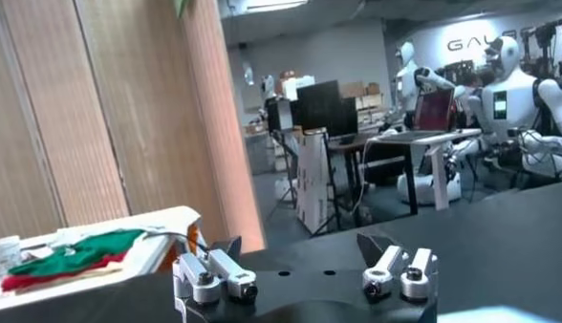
1. What distance is the spot at 121,234 from the camera at? Report lengths in inches.
around 32.5 inches
2. Find the distance between the spot at 523,307 and the camera. Report lengths in inches.
around 13.4 inches
3. Under 12 inches from the camera, the spot at 324,267?
no
4. Depth to the spot at 146,235, please. Report lengths in inches.
around 34.4 inches
